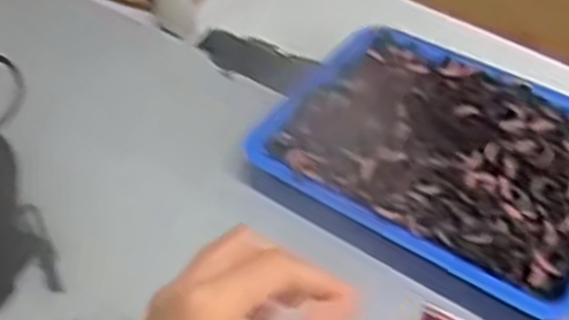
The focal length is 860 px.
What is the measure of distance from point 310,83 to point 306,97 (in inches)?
0.64

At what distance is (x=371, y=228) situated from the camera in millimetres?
527

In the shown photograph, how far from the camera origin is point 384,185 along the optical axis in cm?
53.3

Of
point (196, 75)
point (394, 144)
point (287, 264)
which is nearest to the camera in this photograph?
point (287, 264)

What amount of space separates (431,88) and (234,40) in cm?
16.4

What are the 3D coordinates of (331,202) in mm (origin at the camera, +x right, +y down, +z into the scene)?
(27, 25, 540)

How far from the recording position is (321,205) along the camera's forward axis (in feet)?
1.772

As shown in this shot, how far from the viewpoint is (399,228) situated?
20.64 inches

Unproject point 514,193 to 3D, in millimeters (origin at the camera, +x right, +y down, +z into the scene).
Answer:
(134, 19, 547)

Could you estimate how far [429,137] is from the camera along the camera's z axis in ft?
1.894

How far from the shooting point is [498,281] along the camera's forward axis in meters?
0.507

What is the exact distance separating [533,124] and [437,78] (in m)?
0.069

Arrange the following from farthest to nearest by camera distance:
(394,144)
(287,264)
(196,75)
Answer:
1. (196,75)
2. (394,144)
3. (287,264)

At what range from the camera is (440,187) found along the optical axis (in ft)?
1.759

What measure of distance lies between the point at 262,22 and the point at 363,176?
0.773 feet

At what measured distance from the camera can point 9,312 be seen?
49.7 cm

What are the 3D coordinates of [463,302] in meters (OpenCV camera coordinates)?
(0.095, 0.077, 0.503)

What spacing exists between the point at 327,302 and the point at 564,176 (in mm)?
239

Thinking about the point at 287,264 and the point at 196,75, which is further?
the point at 196,75

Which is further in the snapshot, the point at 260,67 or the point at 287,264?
the point at 260,67

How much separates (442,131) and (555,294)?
0.411ft

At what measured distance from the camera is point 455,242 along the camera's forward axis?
0.516m
